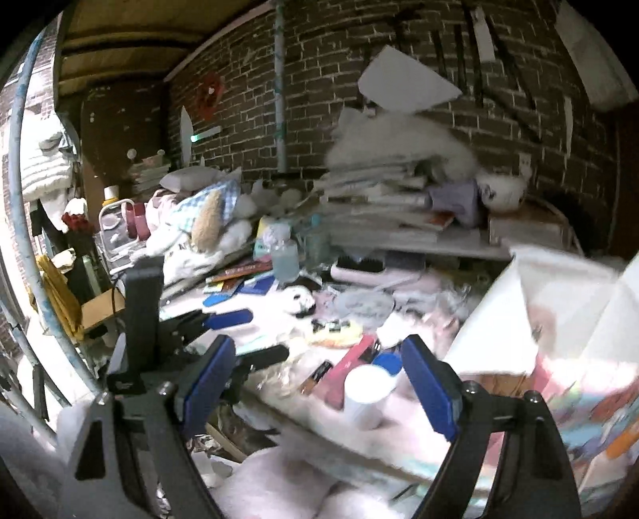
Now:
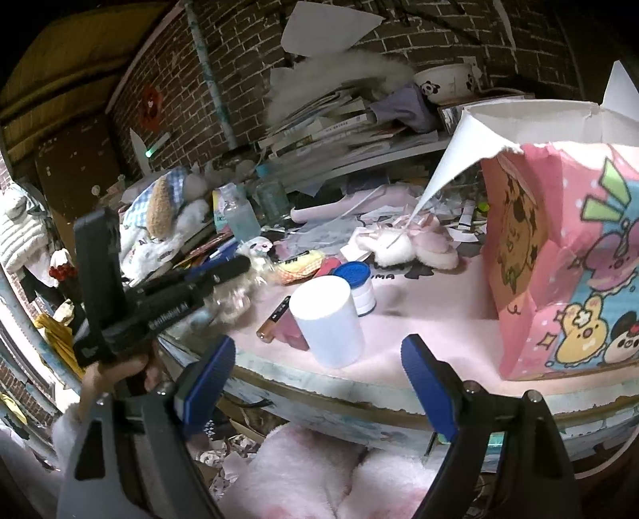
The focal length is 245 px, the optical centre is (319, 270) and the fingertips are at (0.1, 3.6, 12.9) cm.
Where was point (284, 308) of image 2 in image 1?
[325, 372]
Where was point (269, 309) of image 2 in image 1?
[308, 365]
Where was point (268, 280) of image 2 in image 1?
[310, 339]
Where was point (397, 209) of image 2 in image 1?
[425, 297]
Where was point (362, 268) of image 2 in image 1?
[397, 360]
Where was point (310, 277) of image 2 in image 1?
[348, 349]
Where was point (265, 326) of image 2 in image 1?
[306, 384]
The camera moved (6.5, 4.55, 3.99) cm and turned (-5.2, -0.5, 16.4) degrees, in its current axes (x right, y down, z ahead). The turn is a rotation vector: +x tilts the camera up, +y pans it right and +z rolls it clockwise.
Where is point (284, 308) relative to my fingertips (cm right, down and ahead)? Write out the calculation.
In image 1: (325, 372)
Lens distortion: small
With the camera's turn undone = (325, 372) rotated by (5.2, 0.5, -16.4) degrees = (351, 341)
Disparity in x = 351 - 284 = 67 px
Pixels from centre = 351 - 319 = 32 px
Depth = (focal length × move right - pixels from centre × move ahead) / disparity = (245 × 6.5 - 32 × 3.99) / 67 = (1592.5 - 127.68) / 67 = 1464.82 / 67 = 21.9 cm
Right of the camera = (x - centre x) × depth / focal length = (284 - 319) × 21.9 / 245 = -3.1 cm
Down from the camera = (y - centre y) × depth / focal length = (308 - 270) × 21.9 / 245 = 3.4 cm
From the fingertips = (right, down, depth) - fingertips = (-3.1, 3.4, 21.9) - (0.1, 3.6, 12.9) = (-3.2, -0.2, 9.0) cm
Would the fingertips close on that exact spot? no
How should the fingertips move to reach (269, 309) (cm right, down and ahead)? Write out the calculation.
In image 1: (308, 365)
Lens distortion: small
With the camera's turn undone = (308, 365) rotated by (5.2, 0.5, -16.4) degrees = (334, 339)
Disparity in x = 334 - 269 = 65 px
Pixels from centre = 334 - 319 = 15 px
Depth = (focal length × move right - pixels from centre × move ahead) / disparity = (245 × 6.5 - 15 × 3.99) / 65 = (1592.5 - 59.85) / 65 = 1532.65 / 65 = 23.6 cm
Right of the camera ≈ -4.8 cm
Down from the camera ≈ 3.9 cm
From the fingertips = (right, down, depth) - fingertips = (-4.8, 3.9, 23.6) - (0.1, 3.6, 12.9) = (-4.9, 0.3, 10.7) cm
Would the fingertips close on that exact spot? no
